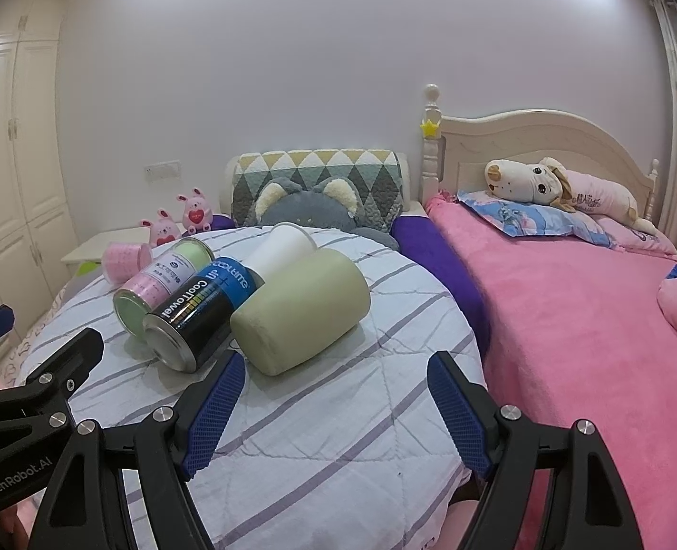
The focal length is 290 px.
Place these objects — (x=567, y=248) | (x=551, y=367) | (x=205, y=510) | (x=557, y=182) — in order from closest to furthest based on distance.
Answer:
(x=205, y=510)
(x=551, y=367)
(x=567, y=248)
(x=557, y=182)

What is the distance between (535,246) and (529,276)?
219 millimetres

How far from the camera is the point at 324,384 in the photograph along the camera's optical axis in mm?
217

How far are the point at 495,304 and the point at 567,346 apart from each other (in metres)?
0.20

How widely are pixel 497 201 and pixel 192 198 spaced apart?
1.10 m

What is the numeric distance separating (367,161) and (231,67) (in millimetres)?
741

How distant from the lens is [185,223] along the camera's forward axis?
0.92m

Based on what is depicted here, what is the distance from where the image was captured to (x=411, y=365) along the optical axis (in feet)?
0.76

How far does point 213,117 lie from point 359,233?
866mm

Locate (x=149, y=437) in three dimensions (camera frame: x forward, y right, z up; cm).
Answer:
(5.8, -5.1, -4.4)

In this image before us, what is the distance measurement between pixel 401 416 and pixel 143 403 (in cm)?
20.7

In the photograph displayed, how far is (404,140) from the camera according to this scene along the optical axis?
1128mm

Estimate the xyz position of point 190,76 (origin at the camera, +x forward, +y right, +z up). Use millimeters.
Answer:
(984, -668, 907)

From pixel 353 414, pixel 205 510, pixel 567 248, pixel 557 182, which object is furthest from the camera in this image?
pixel 557 182

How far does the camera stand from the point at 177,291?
0.772 feet

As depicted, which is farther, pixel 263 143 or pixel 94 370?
pixel 263 143

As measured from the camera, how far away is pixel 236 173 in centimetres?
108.0

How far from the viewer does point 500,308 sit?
0.57m

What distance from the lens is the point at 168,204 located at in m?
1.32

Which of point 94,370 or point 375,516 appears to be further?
point 94,370

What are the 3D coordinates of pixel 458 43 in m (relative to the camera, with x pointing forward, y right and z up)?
(0.871, 0.507, 0.981)

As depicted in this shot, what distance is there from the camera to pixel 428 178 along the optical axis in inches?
46.16

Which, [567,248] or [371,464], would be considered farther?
[567,248]
